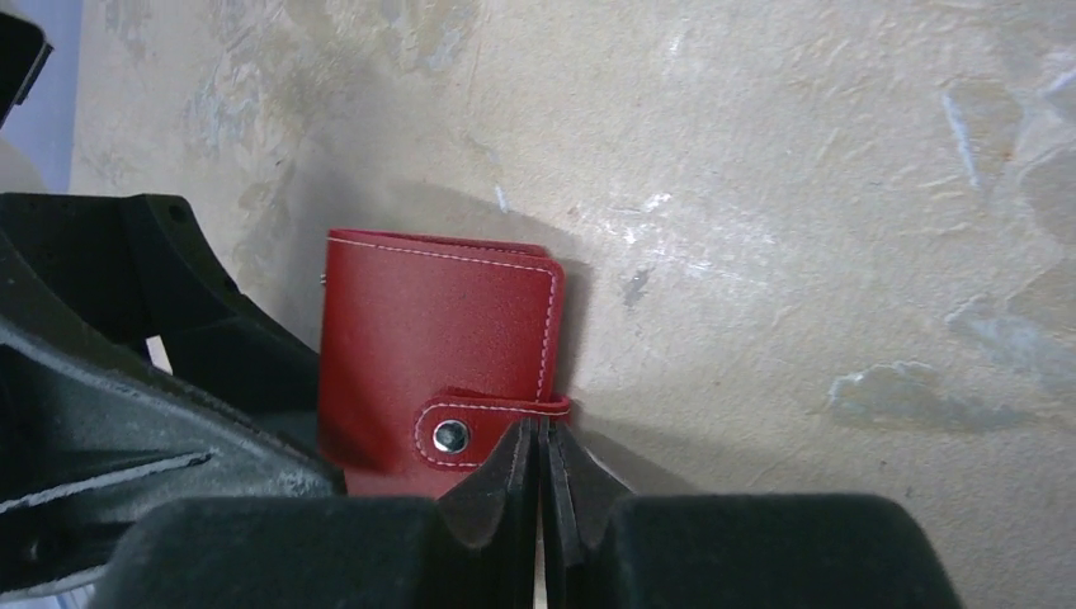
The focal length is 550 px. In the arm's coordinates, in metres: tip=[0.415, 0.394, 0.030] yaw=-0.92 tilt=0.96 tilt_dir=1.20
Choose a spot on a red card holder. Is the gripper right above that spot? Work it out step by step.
Red card holder: at (442, 305)
Where the gripper would land: (553, 406)
Gap right in the picture ~ -0.027 m
Gap up in the picture ~ 0.028 m
Picture right, in the arm's axes = (cos(yaw), sin(yaw)) = (cos(-0.92), sin(-0.92)) = (0.606, -0.796)
Picture up, in the arm's axes = (-sin(yaw), cos(yaw)) = (0.796, 0.606)
Move = gap right * picture right + gap up * picture up = -0.027 * (0.606, -0.796) + 0.028 * (0.796, 0.606) = (0.006, 0.038) m
Goal = tip + move = (0.415, 0.394) + (0.006, 0.038) = (0.421, 0.432) m
Length of the move = sqrt(0.006**2 + 0.038**2) = 0.038 m
Lined up (within 0.02 m)? 0.038 >= 0.02, so no
